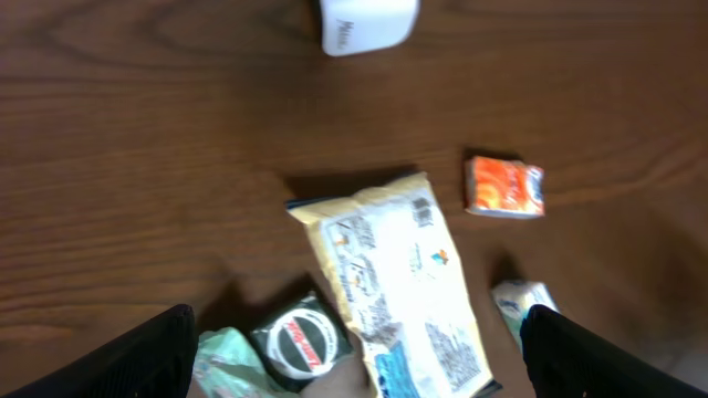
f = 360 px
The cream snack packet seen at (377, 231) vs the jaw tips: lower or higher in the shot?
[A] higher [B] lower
[A] higher
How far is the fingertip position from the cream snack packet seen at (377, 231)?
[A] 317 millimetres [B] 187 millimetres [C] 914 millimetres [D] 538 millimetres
[B] 187 millimetres
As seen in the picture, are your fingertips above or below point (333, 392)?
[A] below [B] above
[B] above
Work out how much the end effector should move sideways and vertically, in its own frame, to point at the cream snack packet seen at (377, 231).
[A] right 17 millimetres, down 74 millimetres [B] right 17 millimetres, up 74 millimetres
[A] right 17 millimetres, down 74 millimetres
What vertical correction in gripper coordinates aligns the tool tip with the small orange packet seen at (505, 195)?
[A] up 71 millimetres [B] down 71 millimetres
[B] down 71 millimetres
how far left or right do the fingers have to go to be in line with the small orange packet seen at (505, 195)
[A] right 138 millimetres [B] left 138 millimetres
[A] right 138 millimetres
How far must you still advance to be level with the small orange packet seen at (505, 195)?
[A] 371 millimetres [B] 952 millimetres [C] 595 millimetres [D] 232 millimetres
[D] 232 millimetres
